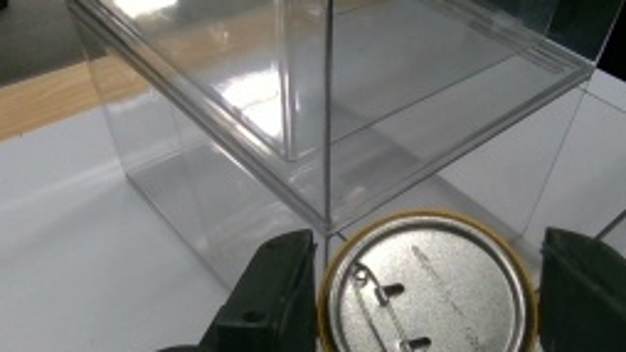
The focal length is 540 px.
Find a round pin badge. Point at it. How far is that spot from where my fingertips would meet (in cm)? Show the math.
Where the fingertips would meet: at (418, 277), depth ≈ 11.4 cm
Round pin badge: at (430, 313), depth ≈ 9.1 cm
Forward = object depth - fingertip depth = 9.1 - 11.4 = -2.3 cm
Right of the fingertips ≈ 0.0 cm
Down from the fingertips ≈ 0.5 cm
Straight-line distance = sqrt(forward^2 + right^2 + down^2) = sqrt((-2.3)^2 + 0.0^2 + 0.5^2) = 2.4 cm
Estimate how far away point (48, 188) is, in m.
0.313
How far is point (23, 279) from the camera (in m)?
0.270
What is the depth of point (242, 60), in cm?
14.6
